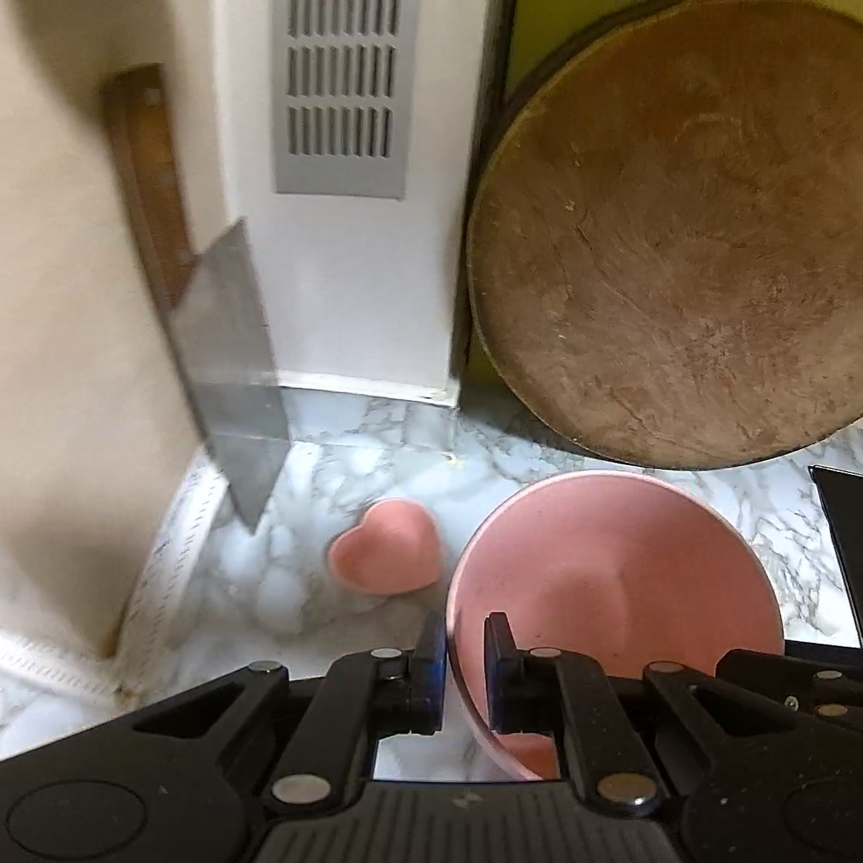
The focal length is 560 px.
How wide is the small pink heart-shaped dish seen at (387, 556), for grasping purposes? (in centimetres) About 7.6 cm.
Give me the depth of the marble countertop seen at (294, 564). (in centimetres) About 36.0 cm.
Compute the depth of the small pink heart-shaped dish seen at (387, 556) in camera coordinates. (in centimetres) About 35.6 cm.
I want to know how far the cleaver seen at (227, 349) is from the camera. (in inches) About 11.6 in.
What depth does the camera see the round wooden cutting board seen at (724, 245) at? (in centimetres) About 27.6 cm.
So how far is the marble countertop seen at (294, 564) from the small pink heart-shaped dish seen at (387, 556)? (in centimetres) About 6.5 cm.
